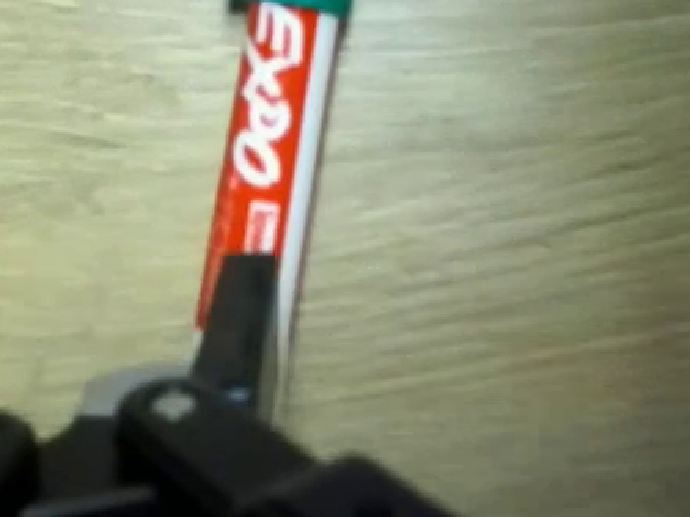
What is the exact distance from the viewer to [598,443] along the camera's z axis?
229mm

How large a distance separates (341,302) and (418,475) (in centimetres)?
3.6

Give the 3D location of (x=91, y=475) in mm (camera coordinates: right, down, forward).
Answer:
(-25, 21, 115)

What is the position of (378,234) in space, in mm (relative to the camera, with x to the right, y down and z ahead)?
(6, -5, 223)

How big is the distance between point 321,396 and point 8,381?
0.059 meters

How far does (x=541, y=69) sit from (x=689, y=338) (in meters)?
0.061

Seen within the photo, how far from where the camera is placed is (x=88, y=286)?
21.9 cm

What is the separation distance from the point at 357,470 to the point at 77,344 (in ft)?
0.428

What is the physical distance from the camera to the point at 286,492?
0.316 ft

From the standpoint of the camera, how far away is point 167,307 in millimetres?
220

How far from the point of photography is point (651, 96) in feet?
0.732

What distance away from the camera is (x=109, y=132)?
218 millimetres

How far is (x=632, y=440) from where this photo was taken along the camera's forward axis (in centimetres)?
23.0

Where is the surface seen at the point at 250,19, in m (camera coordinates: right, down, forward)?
(-0.017, -0.044, 0.207)

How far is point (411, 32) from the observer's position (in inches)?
8.66

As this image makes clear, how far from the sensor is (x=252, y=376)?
12.8 centimetres

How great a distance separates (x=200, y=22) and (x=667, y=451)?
0.124 m

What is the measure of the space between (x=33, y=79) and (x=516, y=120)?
93 mm
